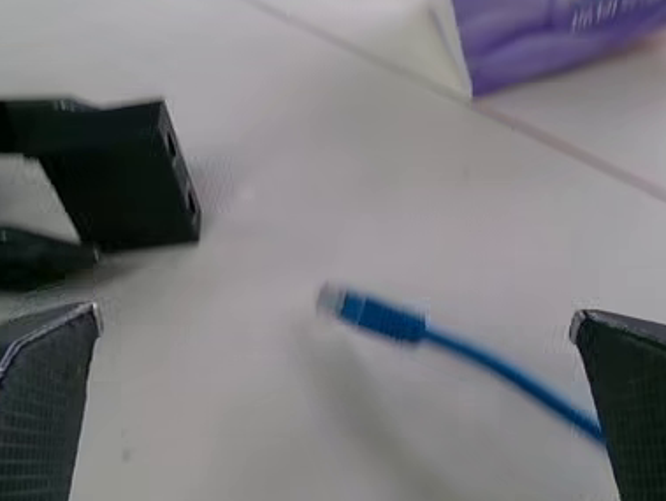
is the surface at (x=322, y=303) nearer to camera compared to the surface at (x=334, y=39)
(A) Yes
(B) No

(A) Yes

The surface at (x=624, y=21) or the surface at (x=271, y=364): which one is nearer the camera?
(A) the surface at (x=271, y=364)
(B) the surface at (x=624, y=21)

(A) the surface at (x=271, y=364)

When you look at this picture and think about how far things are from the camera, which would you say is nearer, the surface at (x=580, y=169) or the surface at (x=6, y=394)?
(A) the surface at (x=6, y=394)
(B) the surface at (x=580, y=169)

(A) the surface at (x=6, y=394)

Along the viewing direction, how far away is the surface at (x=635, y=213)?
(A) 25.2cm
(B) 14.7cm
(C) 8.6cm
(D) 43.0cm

(A) 25.2cm

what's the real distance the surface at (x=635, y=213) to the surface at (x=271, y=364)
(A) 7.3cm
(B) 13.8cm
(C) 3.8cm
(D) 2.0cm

(B) 13.8cm

